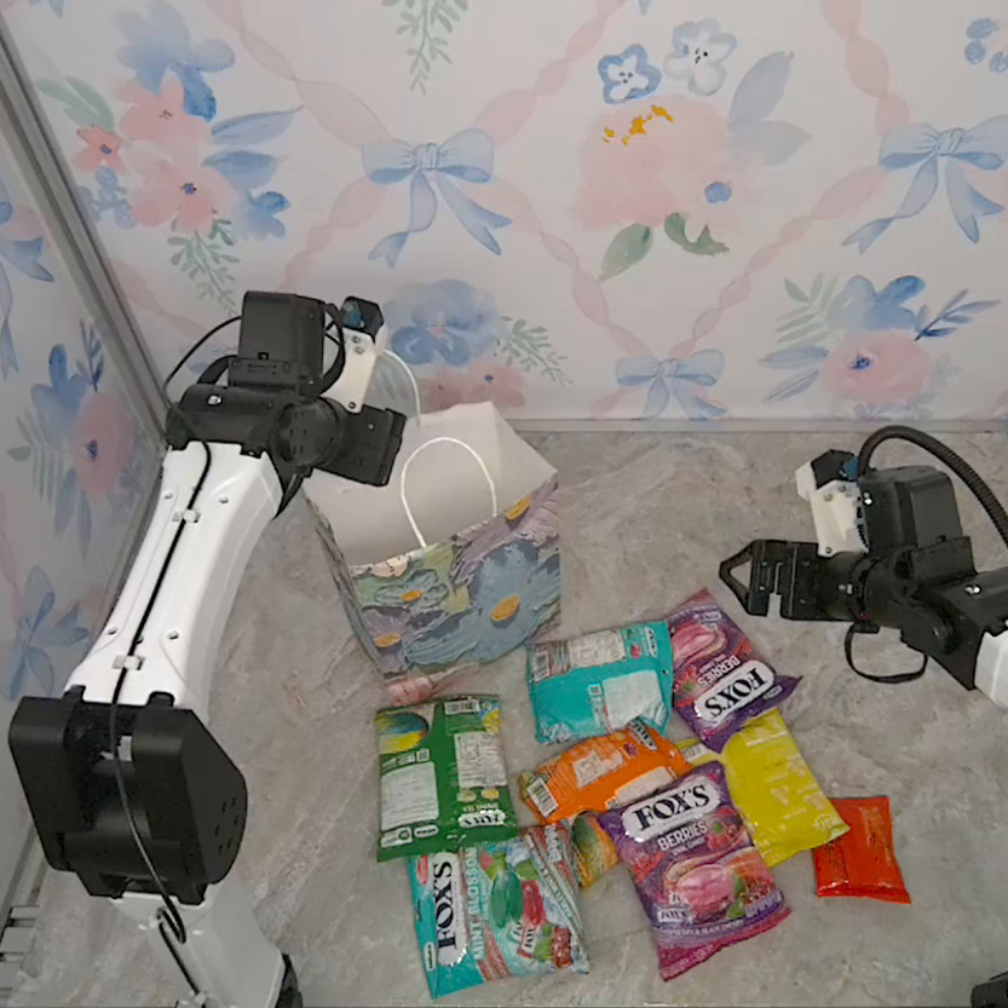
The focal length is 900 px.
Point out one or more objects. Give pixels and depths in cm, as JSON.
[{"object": "green Fox's candy bag", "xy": [508, 908], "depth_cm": 81.1}, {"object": "teal snack packet", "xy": [598, 684], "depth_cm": 94.6}, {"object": "purple Fox's candy bag", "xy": [723, 683], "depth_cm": 95.7}, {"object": "red snack packet", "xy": [863, 863], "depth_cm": 85.8}, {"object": "green snack packet", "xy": [443, 772], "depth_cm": 88.6}]
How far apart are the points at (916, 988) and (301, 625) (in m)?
0.715
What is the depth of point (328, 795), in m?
0.909
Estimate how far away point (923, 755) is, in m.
0.937
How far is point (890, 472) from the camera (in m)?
0.705
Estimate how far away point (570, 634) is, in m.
1.026
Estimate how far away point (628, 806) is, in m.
0.854
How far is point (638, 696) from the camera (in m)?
0.923
